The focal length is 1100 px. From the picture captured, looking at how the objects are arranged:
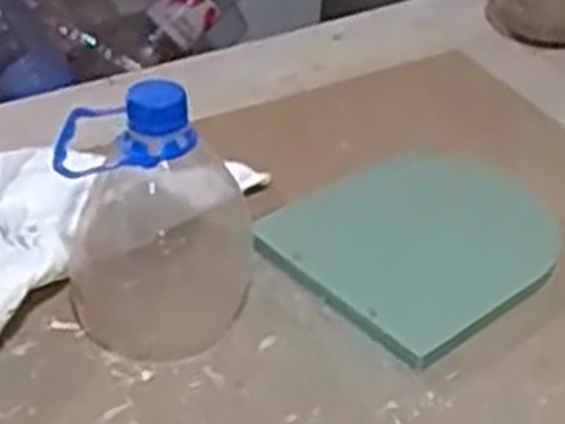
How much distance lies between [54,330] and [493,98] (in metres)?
0.37

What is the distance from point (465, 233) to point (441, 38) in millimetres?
288

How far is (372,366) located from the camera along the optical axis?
594 mm

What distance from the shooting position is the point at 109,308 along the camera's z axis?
2.039 feet

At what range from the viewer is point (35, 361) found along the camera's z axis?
0.60 meters

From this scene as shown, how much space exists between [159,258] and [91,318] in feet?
0.19

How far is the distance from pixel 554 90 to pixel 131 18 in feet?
3.24

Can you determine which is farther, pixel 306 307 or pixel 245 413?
pixel 306 307

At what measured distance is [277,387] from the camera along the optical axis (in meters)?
0.59

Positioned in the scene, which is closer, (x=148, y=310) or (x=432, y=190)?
(x=148, y=310)

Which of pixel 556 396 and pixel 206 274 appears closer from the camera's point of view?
pixel 556 396

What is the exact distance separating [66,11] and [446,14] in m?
0.97

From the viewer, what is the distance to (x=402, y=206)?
2.212ft

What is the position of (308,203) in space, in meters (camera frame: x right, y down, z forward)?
(0.016, -0.005, 0.685)

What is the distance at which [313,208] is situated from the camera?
68.1cm

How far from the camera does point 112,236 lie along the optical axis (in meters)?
0.66

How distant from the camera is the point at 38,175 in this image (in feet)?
2.21

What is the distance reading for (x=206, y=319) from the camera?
616 millimetres

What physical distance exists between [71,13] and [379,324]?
1258 mm

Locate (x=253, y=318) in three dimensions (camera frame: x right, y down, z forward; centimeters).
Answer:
(-1.6, 6.0, 62.4)

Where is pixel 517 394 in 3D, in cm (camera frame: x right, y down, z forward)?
(12.7, 9.9, 58.6)
